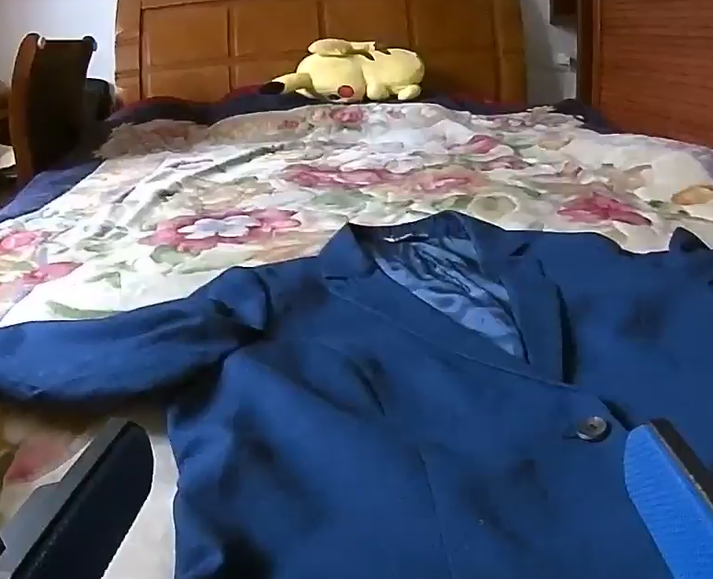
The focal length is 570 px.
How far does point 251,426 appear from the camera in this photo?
0.308 metres

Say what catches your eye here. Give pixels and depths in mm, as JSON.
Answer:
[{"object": "yellow plush toy", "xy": [350, 75], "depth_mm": 1601}, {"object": "navy blue suit jacket", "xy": [401, 477], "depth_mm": 270}, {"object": "floral bedspread", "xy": [264, 194], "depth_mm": 890}]

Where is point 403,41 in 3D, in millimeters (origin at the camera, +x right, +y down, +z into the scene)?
(154, -838, 1791)

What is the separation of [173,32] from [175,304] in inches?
63.69

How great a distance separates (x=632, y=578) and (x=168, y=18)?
77.46 inches

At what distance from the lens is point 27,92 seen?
3.467ft

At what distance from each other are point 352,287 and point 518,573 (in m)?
0.338

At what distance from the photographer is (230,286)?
48.4 cm

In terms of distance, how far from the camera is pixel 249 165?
1109mm

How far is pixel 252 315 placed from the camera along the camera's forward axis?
44.2cm

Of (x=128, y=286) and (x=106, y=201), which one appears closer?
(x=128, y=286)

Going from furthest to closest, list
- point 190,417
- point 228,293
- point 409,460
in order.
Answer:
1. point 228,293
2. point 190,417
3. point 409,460

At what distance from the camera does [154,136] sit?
57.16 inches

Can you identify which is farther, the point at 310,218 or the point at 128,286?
the point at 310,218

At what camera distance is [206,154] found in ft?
4.141

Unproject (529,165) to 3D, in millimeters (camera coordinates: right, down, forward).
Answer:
(329, -236, 1030)

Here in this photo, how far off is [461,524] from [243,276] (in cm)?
32.0

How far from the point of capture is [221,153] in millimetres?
1253
